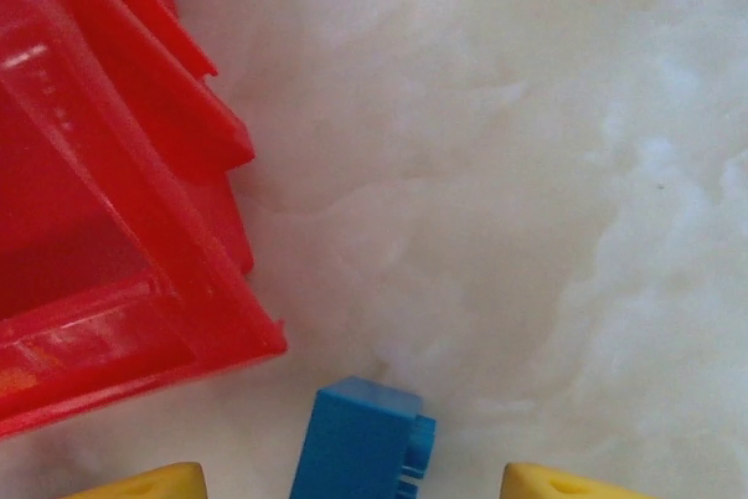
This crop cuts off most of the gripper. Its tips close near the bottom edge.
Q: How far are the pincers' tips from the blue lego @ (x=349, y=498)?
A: 4 mm
